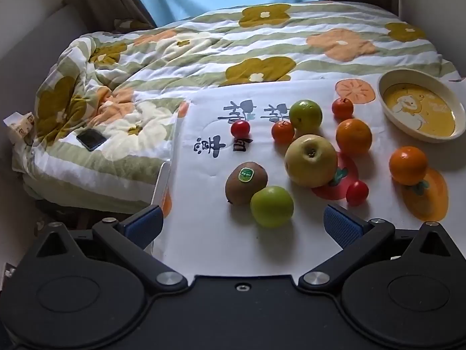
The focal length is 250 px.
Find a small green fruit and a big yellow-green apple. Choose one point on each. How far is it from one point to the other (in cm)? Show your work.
Small green fruit: pixel (271, 206), depth ~ 28.6 cm
Big yellow-green apple: pixel (311, 160), depth ~ 30.3 cm
Offset across the image ~ 7.4 cm
Depth offset = 30.3 - 28.6 = 1.7 cm
Total distance = sqrt(offset across the image**2 + depth offset**2) = sqrt(7.4**2 + 1.7**2) = 7.6 cm
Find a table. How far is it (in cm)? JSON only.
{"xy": [214, 253], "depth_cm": 30.0}
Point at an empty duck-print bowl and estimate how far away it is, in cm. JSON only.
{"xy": [455, 115], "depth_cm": 35.3}
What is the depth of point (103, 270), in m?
0.06
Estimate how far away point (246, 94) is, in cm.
49.0
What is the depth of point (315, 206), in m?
0.32
